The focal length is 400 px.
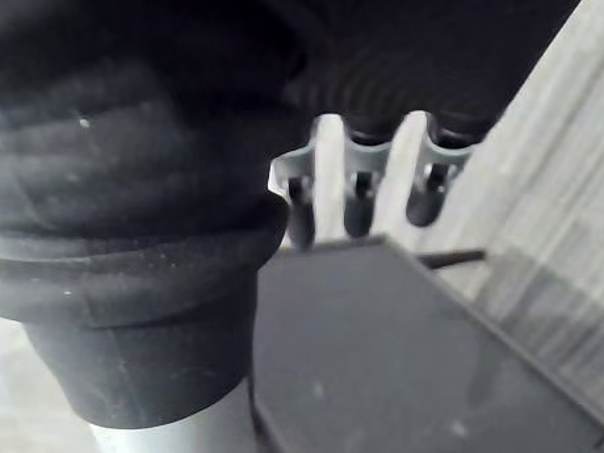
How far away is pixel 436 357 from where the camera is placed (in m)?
0.407

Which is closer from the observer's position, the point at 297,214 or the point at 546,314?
the point at 297,214

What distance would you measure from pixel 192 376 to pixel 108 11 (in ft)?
0.159

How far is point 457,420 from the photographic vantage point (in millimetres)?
345

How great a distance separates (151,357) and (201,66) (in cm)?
4.0

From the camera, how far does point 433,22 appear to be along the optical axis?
71 mm

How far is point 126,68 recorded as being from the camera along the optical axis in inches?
1.72

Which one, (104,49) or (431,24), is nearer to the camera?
(104,49)

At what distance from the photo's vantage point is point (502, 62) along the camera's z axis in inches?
3.38

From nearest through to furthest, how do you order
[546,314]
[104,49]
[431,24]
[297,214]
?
[104,49] → [431,24] → [297,214] → [546,314]

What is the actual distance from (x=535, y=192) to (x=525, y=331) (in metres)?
0.243

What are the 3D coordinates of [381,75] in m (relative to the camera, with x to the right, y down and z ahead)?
(0.016, -0.030, 0.082)

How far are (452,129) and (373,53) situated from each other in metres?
0.060

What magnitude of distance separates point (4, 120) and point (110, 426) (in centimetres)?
4.7

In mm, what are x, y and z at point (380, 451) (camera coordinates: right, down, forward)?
(64, 187, 306)

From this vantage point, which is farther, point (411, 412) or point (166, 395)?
point (411, 412)

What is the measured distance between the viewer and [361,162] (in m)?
0.164

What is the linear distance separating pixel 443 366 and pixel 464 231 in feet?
1.300

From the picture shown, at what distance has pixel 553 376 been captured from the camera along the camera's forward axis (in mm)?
432

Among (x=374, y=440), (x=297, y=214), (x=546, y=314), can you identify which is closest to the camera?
(x=297, y=214)

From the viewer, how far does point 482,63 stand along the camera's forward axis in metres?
0.085

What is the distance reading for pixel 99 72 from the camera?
0.141 ft

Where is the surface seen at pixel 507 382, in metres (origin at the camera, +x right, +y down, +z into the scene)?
(0.221, 0.167, 0.396)
